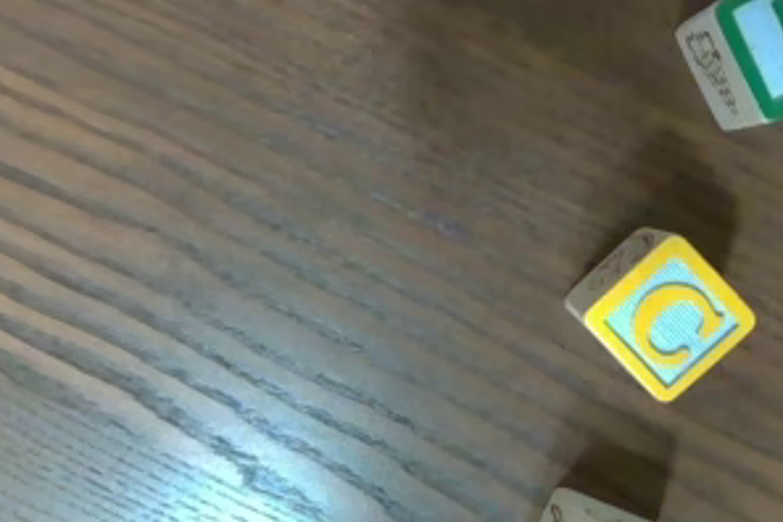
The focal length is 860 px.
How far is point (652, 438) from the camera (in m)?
0.232
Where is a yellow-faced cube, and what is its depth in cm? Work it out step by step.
Position in the image: (655, 301)
Edges: (615, 354), (707, 267)
Size in pixels = √((707 - 615)² + (354 - 267)²) = 127 px
Physical size ≈ 2.9 cm
Distance from the camera = focal length · physical size / size in pixels = 860 · 2.9 / 127 = 19.6 cm
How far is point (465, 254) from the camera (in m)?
0.229
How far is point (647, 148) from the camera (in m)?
0.223
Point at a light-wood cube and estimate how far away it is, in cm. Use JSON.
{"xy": [779, 46], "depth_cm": 19.0}
